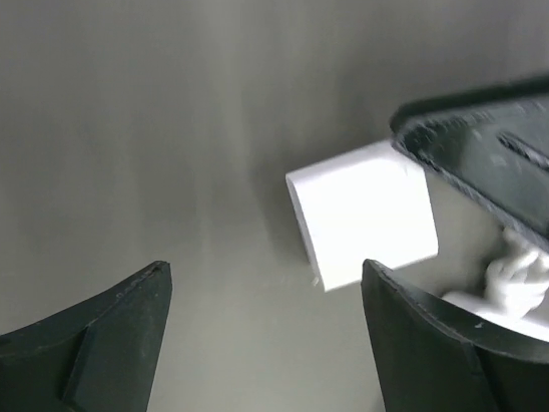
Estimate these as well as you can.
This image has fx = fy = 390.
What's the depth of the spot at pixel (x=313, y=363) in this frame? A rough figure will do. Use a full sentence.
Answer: The camera is separated from the spot at pixel (x=313, y=363) by 221 millimeters.
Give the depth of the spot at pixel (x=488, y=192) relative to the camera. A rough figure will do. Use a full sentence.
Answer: The spot at pixel (x=488, y=192) appears at a camera distance of 151 millimeters.
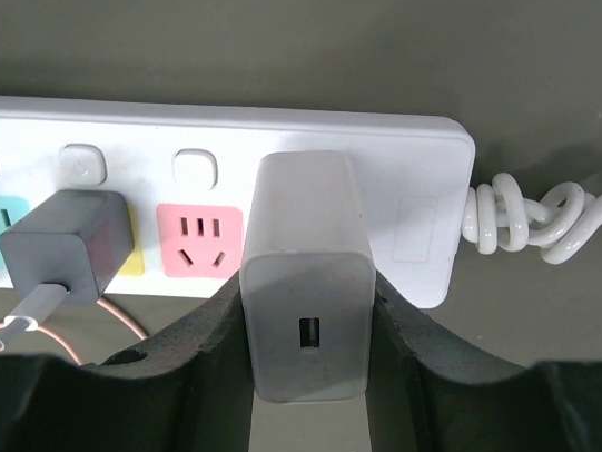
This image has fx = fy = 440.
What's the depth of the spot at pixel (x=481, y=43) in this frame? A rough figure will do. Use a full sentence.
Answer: The camera is separated from the spot at pixel (x=481, y=43) by 164 millimeters.
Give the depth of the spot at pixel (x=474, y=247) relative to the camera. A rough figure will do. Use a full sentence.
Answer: The spot at pixel (x=474, y=247) appears at a camera distance of 205 millimeters.
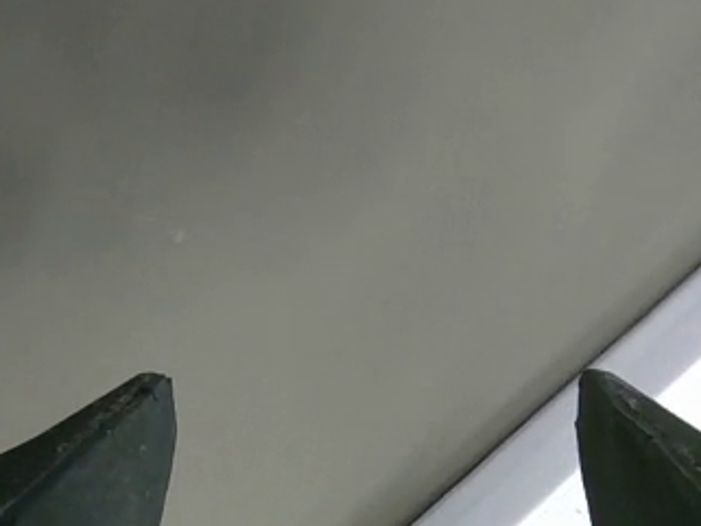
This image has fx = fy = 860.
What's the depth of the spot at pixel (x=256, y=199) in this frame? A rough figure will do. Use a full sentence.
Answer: The camera is separated from the spot at pixel (x=256, y=199) by 188 millimeters.
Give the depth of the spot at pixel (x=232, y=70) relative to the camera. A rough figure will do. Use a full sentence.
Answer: The spot at pixel (x=232, y=70) appears at a camera distance of 171 millimeters.
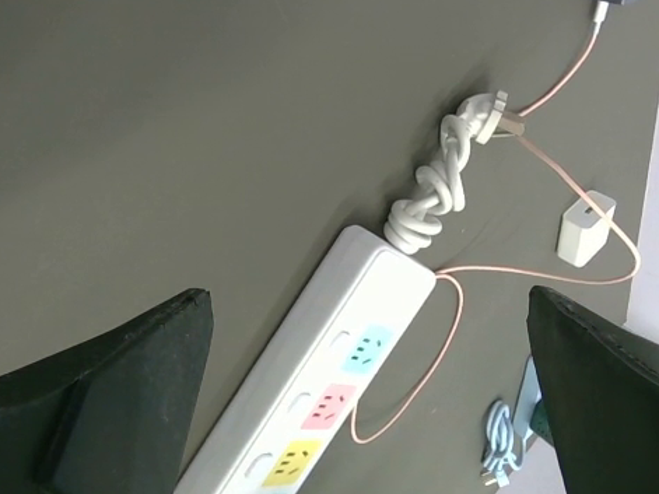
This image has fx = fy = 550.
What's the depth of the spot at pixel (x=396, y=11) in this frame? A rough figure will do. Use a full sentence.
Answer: The camera is separated from the spot at pixel (x=396, y=11) by 258 millimeters.
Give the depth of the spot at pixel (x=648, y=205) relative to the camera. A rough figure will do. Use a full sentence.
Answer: The spot at pixel (x=648, y=205) appears at a camera distance of 712 millimeters.
